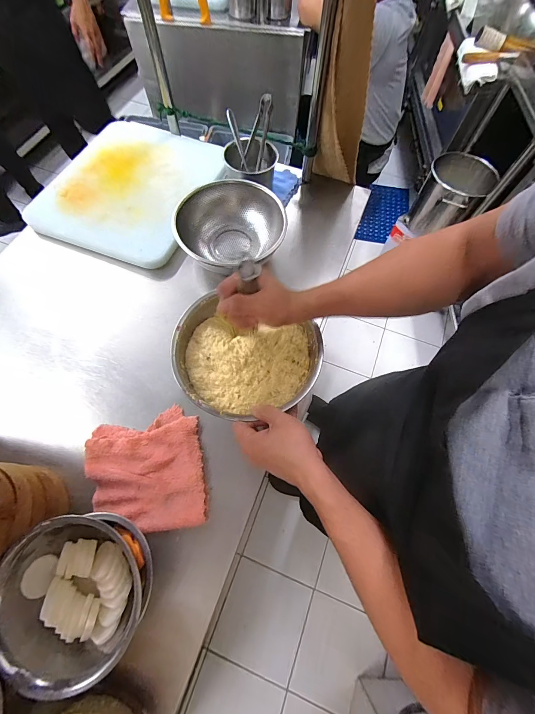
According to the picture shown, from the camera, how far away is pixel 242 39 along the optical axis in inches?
40.22

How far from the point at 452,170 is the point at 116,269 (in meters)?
1.362

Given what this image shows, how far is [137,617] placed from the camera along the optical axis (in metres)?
0.336

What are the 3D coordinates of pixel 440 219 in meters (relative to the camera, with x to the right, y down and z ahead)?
(0.712, -0.566, 1.203)

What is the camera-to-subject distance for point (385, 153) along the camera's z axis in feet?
4.626

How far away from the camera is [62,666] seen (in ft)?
1.064

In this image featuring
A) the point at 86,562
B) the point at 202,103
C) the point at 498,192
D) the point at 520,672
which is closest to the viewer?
the point at 520,672

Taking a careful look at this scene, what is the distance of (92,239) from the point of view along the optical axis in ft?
2.035

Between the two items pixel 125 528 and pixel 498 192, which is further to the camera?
pixel 498 192

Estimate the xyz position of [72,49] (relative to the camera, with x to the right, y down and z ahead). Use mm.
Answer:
(-842, -1329, 1264)

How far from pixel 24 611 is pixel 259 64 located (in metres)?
1.600

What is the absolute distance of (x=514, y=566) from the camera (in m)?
0.167

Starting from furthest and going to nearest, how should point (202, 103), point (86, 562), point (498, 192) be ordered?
1. point (202, 103)
2. point (498, 192)
3. point (86, 562)

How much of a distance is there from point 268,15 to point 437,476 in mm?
1512

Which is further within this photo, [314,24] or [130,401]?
[314,24]

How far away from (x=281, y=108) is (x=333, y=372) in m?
1.160

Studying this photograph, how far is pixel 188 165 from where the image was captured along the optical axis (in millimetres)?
716

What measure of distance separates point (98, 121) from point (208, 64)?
2.537 feet

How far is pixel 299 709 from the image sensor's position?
1147 millimetres

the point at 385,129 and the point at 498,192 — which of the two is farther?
the point at 385,129

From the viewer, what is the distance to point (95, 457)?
462mm

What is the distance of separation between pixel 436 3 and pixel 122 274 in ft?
6.400

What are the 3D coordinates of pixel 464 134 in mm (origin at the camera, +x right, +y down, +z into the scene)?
(806, -908, 1196)
